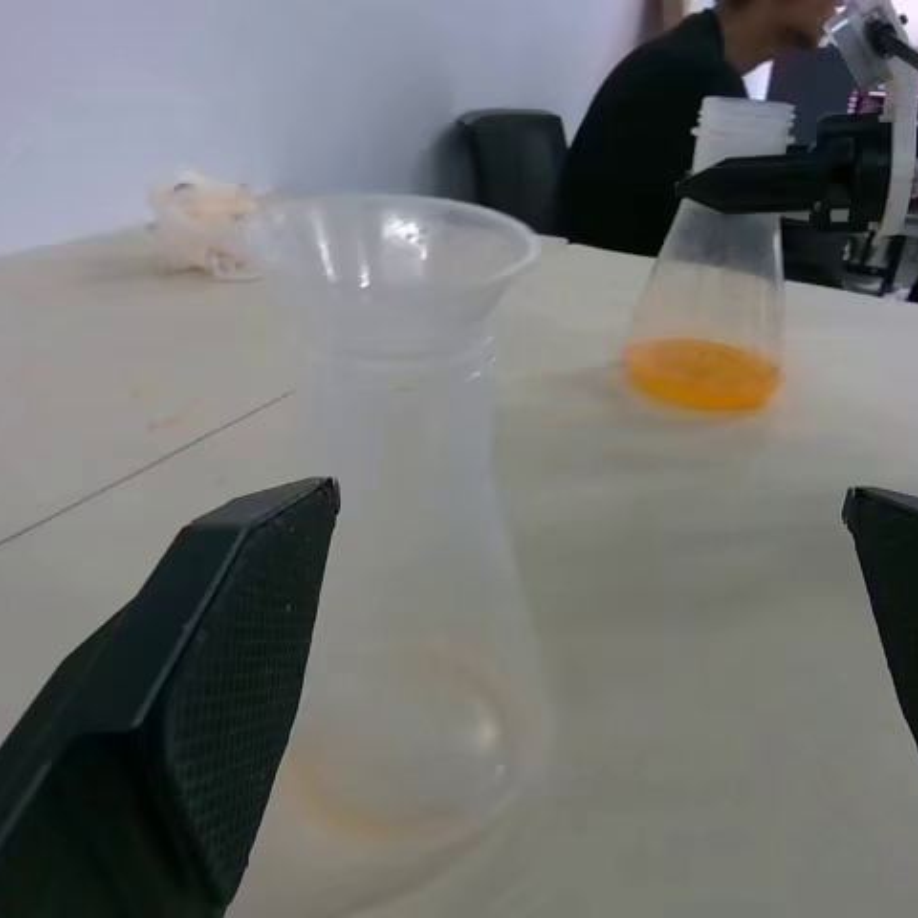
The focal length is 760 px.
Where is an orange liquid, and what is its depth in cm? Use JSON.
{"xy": [679, 371], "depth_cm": 43.3}
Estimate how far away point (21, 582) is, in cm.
26.6
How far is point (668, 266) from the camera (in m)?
0.43
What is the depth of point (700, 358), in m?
0.43
